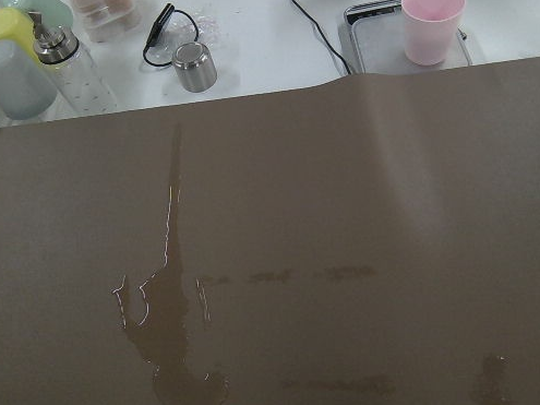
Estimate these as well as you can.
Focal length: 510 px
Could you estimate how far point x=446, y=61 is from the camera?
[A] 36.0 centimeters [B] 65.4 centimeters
B
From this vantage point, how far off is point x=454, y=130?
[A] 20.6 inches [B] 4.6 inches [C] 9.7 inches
A
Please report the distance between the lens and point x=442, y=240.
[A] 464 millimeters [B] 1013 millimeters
A
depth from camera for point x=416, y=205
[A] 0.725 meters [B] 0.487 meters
B
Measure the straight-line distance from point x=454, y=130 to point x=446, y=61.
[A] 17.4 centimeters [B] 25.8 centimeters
A
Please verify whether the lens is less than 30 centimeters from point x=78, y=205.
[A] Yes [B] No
B
